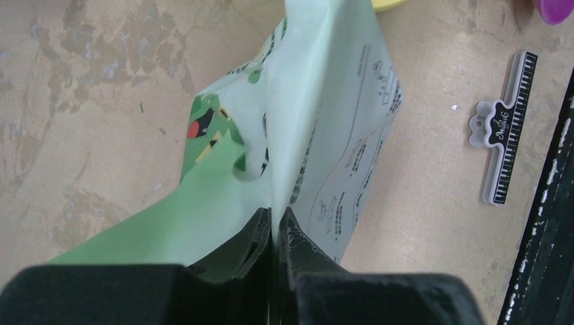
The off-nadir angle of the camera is 6 deg.
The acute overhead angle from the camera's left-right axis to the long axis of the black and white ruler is 79 deg.
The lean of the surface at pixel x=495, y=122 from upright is 68 deg.
